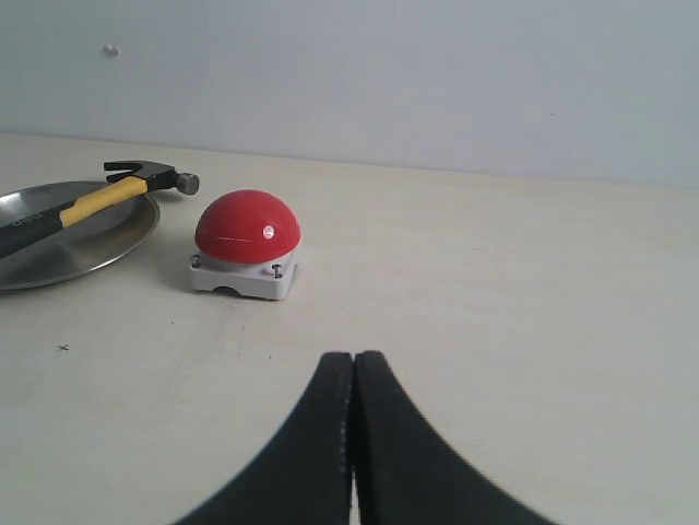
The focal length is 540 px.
Looking at a transparency of this image from its reverse side, is the plate at pixel x=101, y=240 to the left or right?
right
Is the pixel column number of the plate at pixel x=101, y=240 lower than that of the image's centre column?
yes
